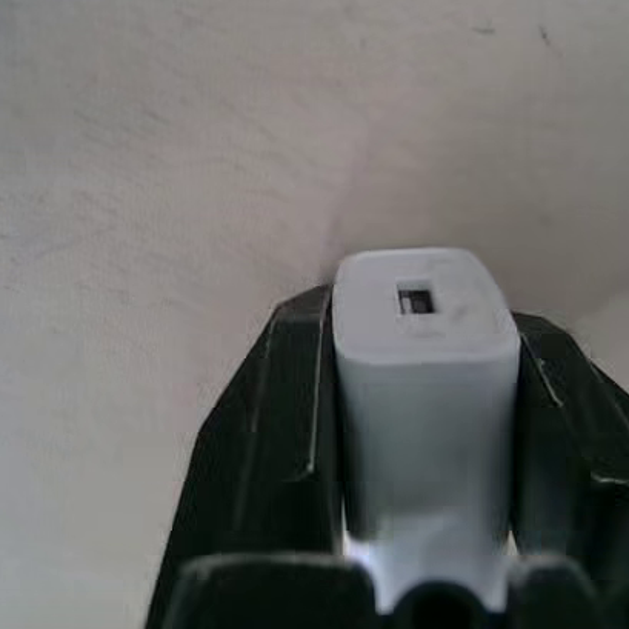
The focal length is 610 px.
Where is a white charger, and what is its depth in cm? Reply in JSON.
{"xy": [425, 332], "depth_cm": 7.5}
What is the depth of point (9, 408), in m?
0.114
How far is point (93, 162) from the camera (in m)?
0.092
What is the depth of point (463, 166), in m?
0.093
